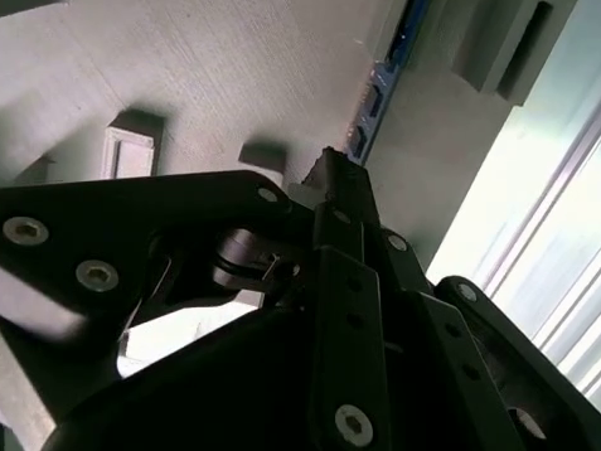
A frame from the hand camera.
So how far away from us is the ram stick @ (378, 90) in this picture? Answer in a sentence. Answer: The ram stick @ (378, 90) sits 6.2 inches from the camera.
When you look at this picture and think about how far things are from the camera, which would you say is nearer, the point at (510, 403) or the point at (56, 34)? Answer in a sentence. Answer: Comparing the point at (510, 403) with the point at (56, 34), the nearer to the camera is the point at (510, 403).
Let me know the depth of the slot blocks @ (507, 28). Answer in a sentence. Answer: The distance between the camera and the slot blocks @ (507, 28) comes out to 5.7 inches.
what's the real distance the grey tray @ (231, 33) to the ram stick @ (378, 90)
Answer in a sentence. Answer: The Euclidean distance from the grey tray @ (231, 33) to the ram stick @ (378, 90) measures 2.1 inches.
